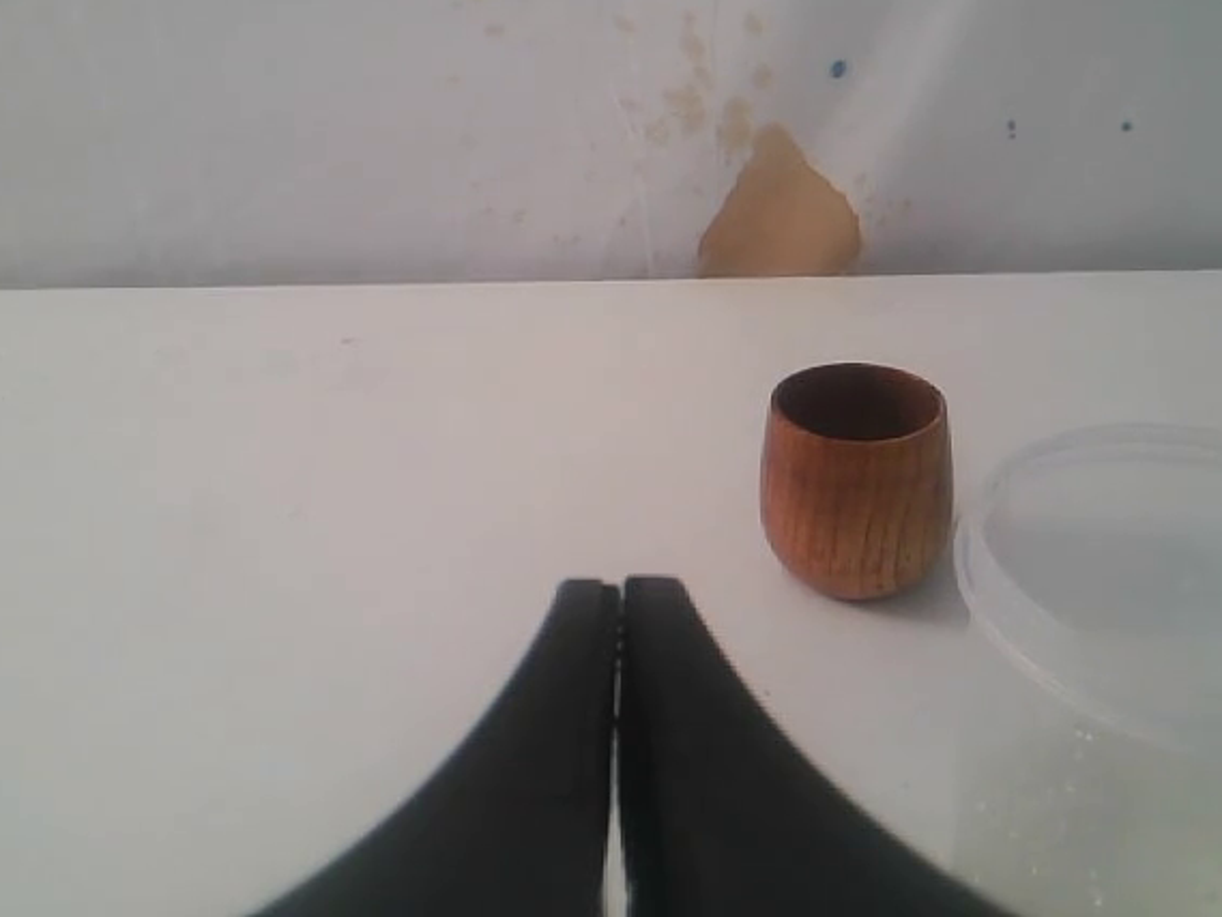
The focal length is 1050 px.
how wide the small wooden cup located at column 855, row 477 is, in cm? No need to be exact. 7 cm
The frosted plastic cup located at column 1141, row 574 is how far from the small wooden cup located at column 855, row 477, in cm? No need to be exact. 13 cm
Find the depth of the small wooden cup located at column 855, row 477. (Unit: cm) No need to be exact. 38 cm
